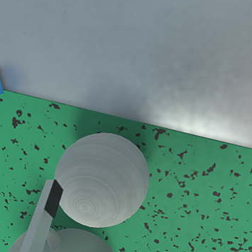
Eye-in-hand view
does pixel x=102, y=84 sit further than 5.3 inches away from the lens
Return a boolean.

True

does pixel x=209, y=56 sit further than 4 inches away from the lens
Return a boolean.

True

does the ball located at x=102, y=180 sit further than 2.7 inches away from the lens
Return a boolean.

True

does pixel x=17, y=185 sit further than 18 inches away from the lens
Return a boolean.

False

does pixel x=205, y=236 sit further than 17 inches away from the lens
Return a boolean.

False

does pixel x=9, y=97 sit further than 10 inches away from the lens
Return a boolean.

False

